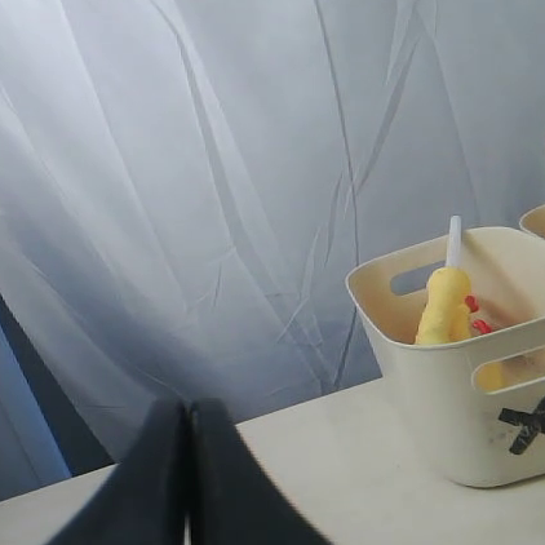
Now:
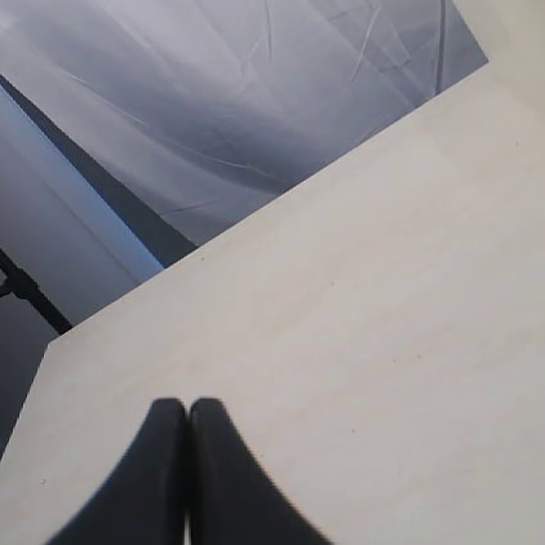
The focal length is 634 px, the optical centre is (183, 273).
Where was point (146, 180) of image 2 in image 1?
[73, 372]
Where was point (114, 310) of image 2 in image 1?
[15, 506]
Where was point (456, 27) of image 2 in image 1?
[362, 331]
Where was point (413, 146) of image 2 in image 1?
[317, 434]
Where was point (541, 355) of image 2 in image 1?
out of view
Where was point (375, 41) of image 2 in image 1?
[298, 322]
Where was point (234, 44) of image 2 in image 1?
[185, 289]
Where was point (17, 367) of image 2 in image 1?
out of view
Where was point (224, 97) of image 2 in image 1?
[164, 326]
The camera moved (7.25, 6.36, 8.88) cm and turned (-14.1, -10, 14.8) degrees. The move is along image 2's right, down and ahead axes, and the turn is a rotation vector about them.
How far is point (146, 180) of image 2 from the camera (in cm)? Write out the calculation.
In image 1: (73, 372)
Lens distortion: small
Without the rotation = (73, 372) rotated by (14.1, 10, -14.8) degrees = (193, 226)
Shift in x = 193 − 146 = 47 px
Pixels from centre = 193 − 183 = 10 px
Depth = (focal length × move right − pixels from centre × move ahead) ÷ shift = (634 × 7.25 − 10 × 8.88) ÷ 47 = (4596.5 − 88.8) ÷ 47 = 4507.7 ÷ 47 = 95.9 cm
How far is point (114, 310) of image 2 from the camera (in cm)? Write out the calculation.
In image 1: (15, 506)
Lens distortion: small
Without the rotation = (15, 506) rotated by (14.1, 10, -14.8) degrees = (175, 357)
Shift in x = 175 − 114 = 61 px
Pixels from centre = 175 − 183 = -8 px
Depth = (focal length × move right − pixels from centre × move ahead) ÷ shift = (634 × 7.25 − (-8) × 8.88) ÷ 61 = (4596.5 − (-71.04)) ÷ 61 = 4667.54 ÷ 61 = 76.5 cm
